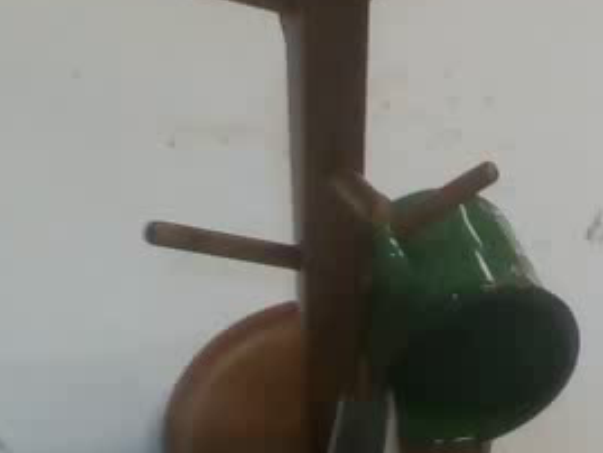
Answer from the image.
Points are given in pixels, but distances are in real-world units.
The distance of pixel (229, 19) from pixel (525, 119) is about 197 mm.
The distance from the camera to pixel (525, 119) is 779 mm.
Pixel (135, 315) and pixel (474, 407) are 200 mm apart.
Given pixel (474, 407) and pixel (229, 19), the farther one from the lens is pixel (229, 19).
